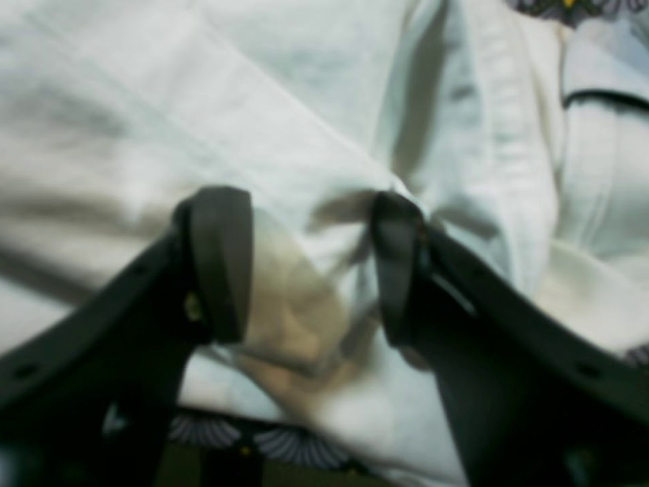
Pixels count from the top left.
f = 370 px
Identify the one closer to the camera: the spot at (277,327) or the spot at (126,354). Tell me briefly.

The spot at (126,354) is closer.

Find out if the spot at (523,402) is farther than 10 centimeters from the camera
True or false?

false

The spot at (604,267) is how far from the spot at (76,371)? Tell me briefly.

13.8 centimeters or so.

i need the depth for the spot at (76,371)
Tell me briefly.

I'd estimate 5.5 centimeters.

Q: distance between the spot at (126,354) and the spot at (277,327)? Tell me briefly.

~4.3 centimeters

